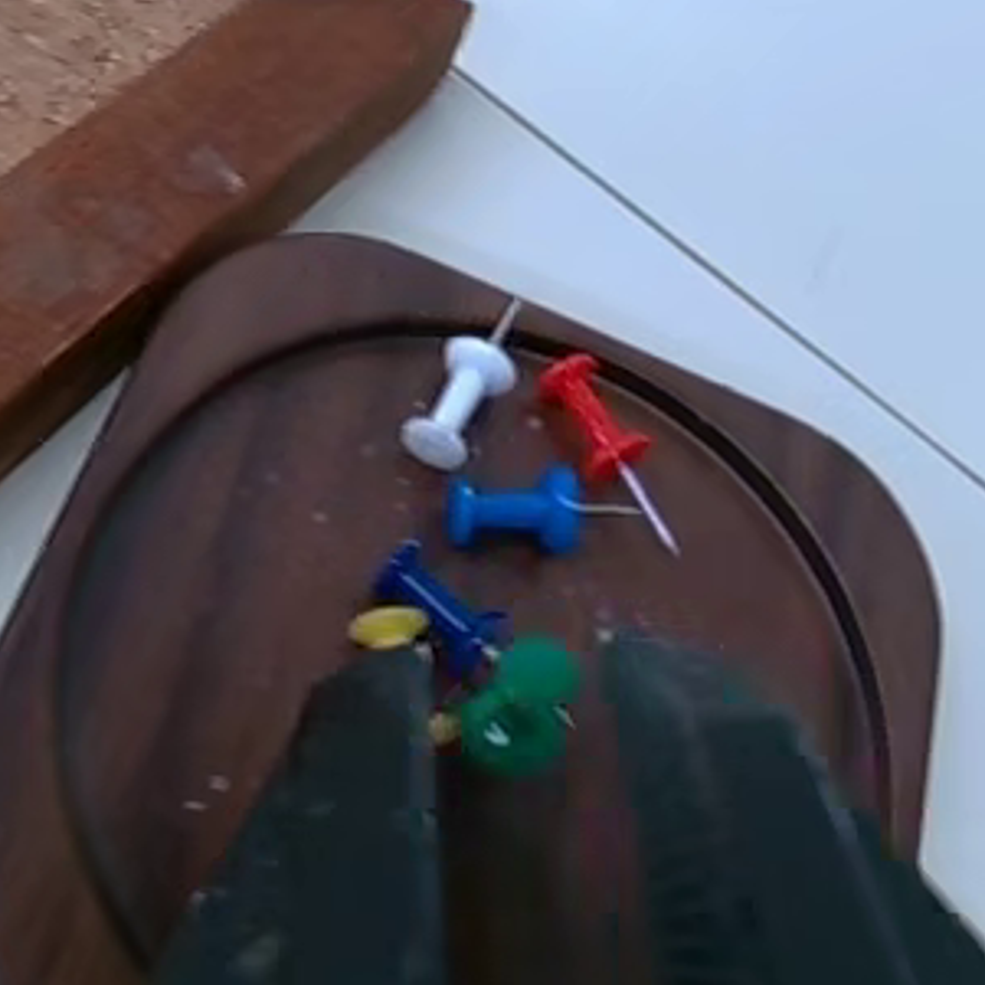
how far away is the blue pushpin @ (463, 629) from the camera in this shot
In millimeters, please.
121 mm.
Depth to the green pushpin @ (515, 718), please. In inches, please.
4.6 in.
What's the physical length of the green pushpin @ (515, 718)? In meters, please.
0.013 m.
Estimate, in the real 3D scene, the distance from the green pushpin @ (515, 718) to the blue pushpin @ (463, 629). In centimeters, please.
1.0 cm.
